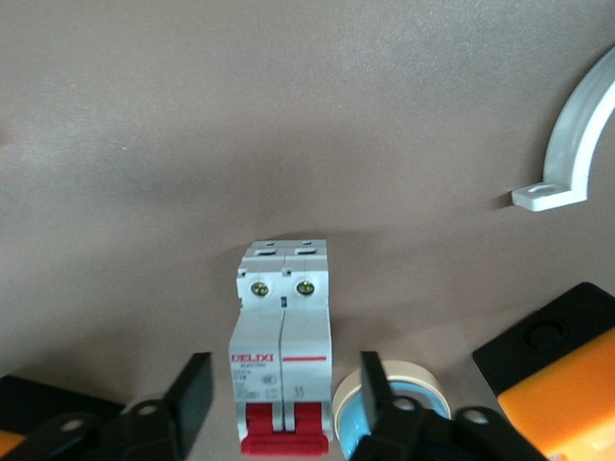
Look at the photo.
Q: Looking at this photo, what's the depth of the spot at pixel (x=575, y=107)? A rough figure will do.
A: 15 cm.
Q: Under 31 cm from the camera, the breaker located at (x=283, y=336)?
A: Yes.
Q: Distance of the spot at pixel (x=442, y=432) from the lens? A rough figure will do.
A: 11 cm.
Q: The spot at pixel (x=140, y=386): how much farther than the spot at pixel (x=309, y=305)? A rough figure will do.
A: 7 cm.
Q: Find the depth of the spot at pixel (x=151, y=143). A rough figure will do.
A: 17 cm.
